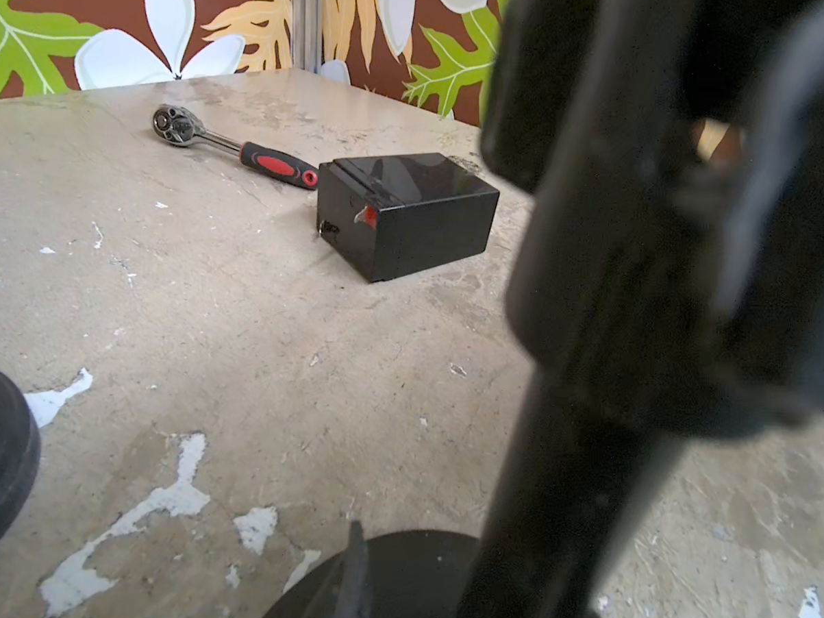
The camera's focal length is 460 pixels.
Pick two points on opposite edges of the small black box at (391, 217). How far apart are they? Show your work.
Real size ≈ 11.8 cm
Endpoints: (316, 222), (494, 212)
Size in the image = √((494 - 316)² + (222 - 212)²) = 178 px
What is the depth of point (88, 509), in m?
0.148
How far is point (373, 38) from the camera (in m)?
0.702
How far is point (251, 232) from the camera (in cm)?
29.6
